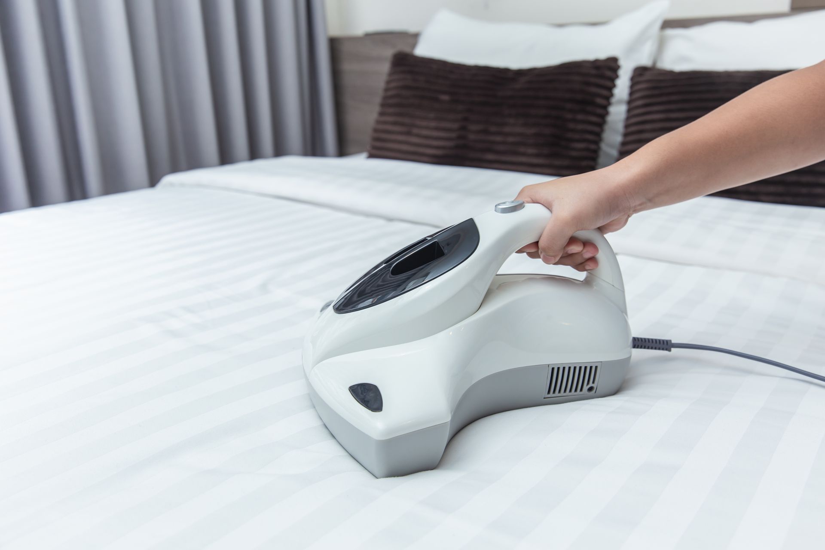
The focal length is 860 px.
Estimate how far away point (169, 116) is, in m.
2.437
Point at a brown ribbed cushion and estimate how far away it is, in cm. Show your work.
Location: (495, 114)
Opposite edges: (379, 114), (606, 114)
Size in the image = 606 - 379 = 227 px
True size ≈ 49.3 cm
Distance from the camera = focal length · true size / size in the image = 860 · 49.3 / 227 = 186.8 cm
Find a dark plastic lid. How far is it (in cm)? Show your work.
Location: (412, 267)
Opposite edges: (334, 310), (478, 231)
Size in the image = √((478 - 334)² + (310 - 231)²) = 164 px
True size ≈ 15.2 cm
Distance from the camera = focal length · true size / size in the image = 860 · 15.2 / 164 = 79.7 cm
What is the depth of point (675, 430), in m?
0.739
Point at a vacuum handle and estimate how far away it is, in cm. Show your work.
Location: (532, 229)
Opposite edges: (478, 216), (619, 274)
Size in the image = √((619 - 478)² + (274 - 216)²) = 152 px
True size ≈ 14.1 cm
Distance from the camera = focal length · true size / size in the image = 860 · 14.1 / 152 = 79.8 cm
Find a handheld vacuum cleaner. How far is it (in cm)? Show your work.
Location: (461, 340)
Opposite edges: (310, 394), (619, 280)
Size in the image = √((619 - 310)² + (394 - 280)²) = 329 px
True size ≈ 29.5 cm
Distance from the camera = focal length · true size / size in the image = 860 · 29.5 / 329 = 77.1 cm
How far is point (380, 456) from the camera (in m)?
0.700
